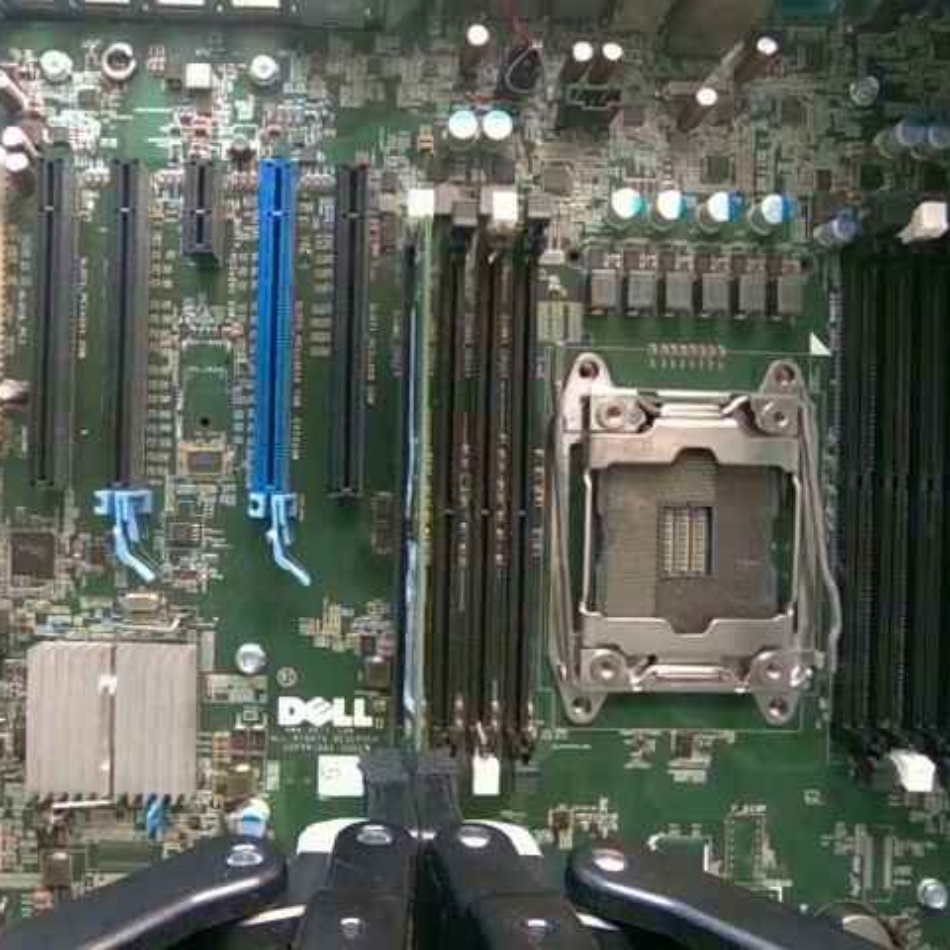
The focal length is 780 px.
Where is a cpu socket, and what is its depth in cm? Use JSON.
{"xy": [689, 533], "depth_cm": 21.9}
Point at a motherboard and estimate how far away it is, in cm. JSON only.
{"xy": [442, 380], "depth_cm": 21.8}
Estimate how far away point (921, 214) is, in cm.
20.4
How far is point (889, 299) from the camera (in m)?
0.218
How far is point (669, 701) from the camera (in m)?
0.221
